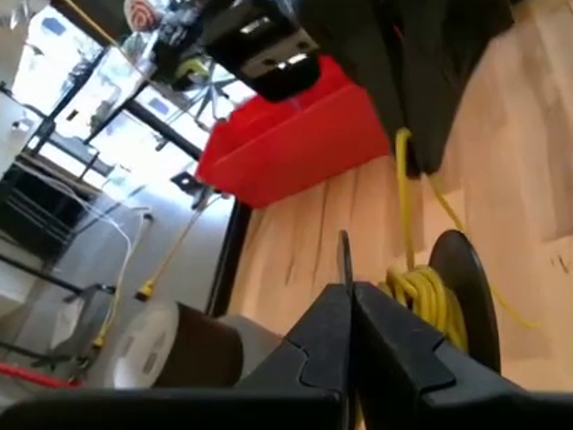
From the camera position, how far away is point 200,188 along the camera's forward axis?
127.41 inches

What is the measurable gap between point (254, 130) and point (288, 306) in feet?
0.873

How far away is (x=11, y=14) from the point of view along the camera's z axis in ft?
11.379

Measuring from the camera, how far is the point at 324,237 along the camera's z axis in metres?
0.508

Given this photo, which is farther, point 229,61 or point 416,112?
point 229,61

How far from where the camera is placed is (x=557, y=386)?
0.262m

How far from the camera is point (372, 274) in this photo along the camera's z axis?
0.424 metres

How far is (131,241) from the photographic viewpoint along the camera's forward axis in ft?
11.831

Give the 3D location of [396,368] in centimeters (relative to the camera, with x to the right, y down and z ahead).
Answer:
(1.7, 2.4, 6.7)

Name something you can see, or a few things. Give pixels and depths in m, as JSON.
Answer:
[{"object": "yellow windings", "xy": [423, 290], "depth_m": 0.139}]

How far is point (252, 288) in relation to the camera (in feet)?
1.824

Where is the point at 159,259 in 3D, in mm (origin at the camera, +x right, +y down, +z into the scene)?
(-867, 308, 3065)

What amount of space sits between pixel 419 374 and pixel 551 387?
0.866ft

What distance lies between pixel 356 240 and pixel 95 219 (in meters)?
4.670

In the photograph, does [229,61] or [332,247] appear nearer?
[229,61]

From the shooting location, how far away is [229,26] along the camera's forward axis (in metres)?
0.238

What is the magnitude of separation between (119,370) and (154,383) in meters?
0.081

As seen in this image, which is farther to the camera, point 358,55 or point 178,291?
point 178,291
